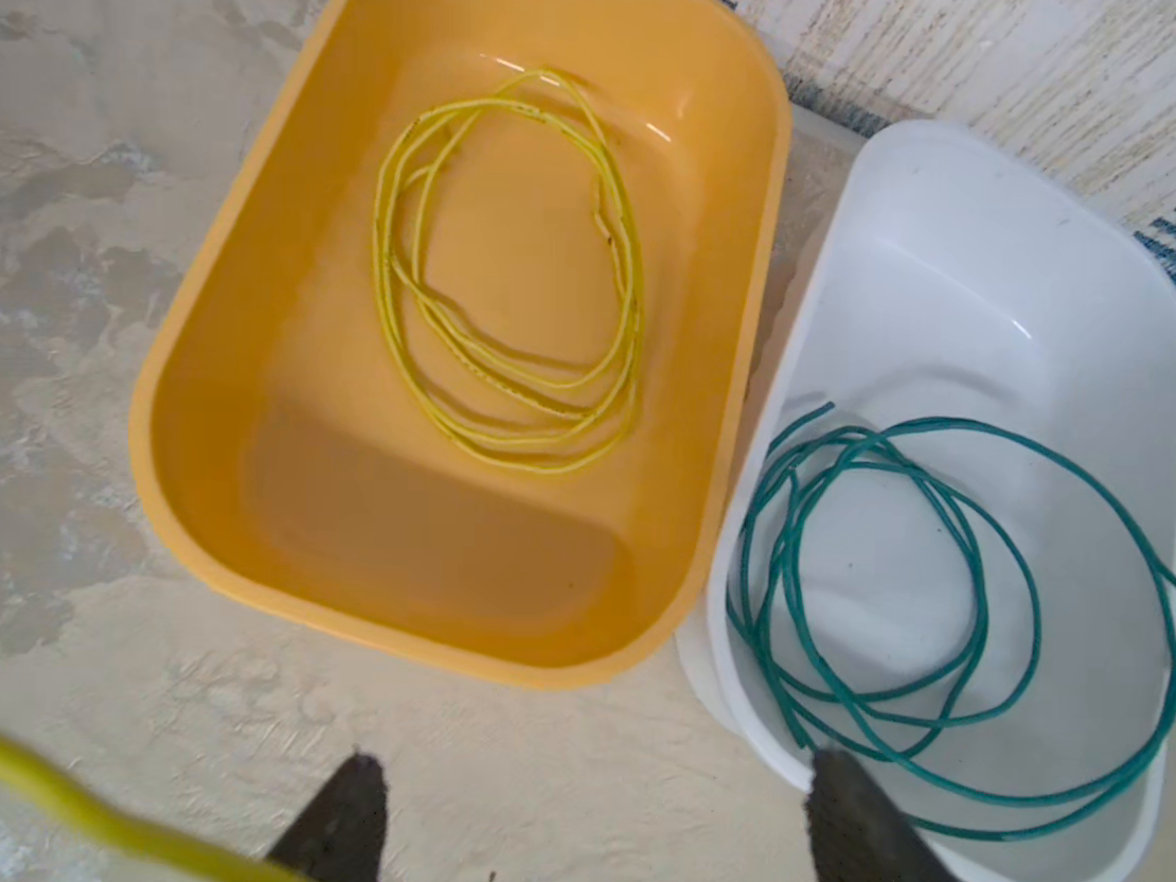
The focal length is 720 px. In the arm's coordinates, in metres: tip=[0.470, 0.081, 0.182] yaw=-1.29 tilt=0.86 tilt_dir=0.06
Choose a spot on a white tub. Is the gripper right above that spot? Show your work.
White tub: pixel (975, 300)
Spot straight below the gripper: (470, 736)
Offset right in the image ≈ 0.226 m
Offset up in the image ≈ 0.175 m
Image right, in the arm's axes = (cos(yaw), sin(yaw)) = (cos(-1.29), sin(-1.29)) = (0.277, -0.961)
Image up, in the arm's axes = (-sin(yaw), cos(yaw)) = (0.961, 0.277)
Move = offset right × image right + offset up × image up = 0.226 × (0.277, -0.961) + 0.175 × (0.961, 0.277) = (0.231, -0.169) m
Target = tip + move = (0.470, 0.081) + (0.231, -0.169) = (0.701, -0.088) m
Distance to move = √(0.231² + (-0.169)²) = 0.286 m
Lined up (within 0.02 m)? 0.286 ≥ 0.02, so no
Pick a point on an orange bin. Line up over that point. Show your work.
Orange bin: pixel (318, 503)
Spot straight below the gripper: (470, 736)
Offset right in the image ≈ -0.058 m
Offset up in the image ≈ 0.071 m
Image right, in the arm's axes = (cos(yaw), sin(yaw)) = (cos(-1.29), sin(-1.29)) = (0.277, -0.961)
Image up, in the arm's axes = (-sin(yaw), cos(yaw)) = (0.961, 0.277)
Move = offset right × image right + offset up × image up = -0.058 × (0.277, -0.961) + 0.071 × (0.961, 0.277) = (0.052, 0.075) m
Target = tip + move = (0.470, 0.081) + (0.052, 0.075) = (0.522, 0.156) m
Distance to move = √(0.052² + 0.075²) = 0.091 m
Already lined up (within 0.02 m)? 0.091 ≥ 0.02, so no
